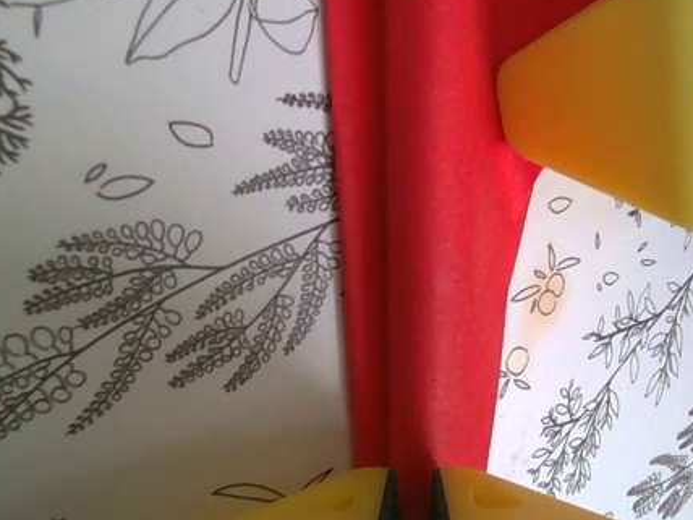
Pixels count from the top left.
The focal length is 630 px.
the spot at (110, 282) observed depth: 8 cm
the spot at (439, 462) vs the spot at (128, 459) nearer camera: the spot at (128, 459)
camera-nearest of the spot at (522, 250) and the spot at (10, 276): the spot at (10, 276)
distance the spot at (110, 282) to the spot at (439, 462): 6 cm
